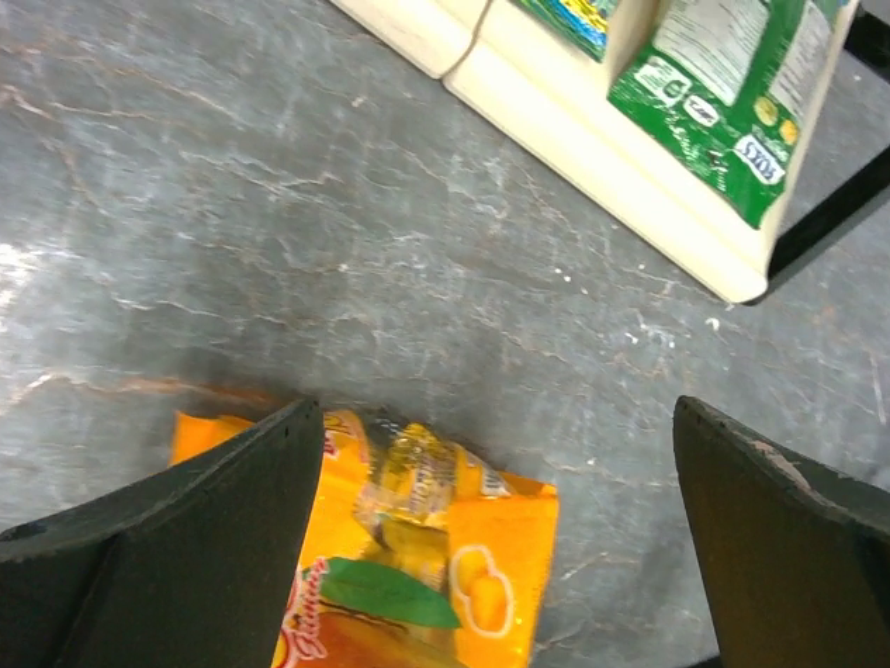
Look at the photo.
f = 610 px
Find the distance between the orange candy bag at 425,559 and the camera. Use metres. Digits only.
0.235
Looking at the image, is the orange candy bag at 425,559 situated on the gripper's left or right?
left
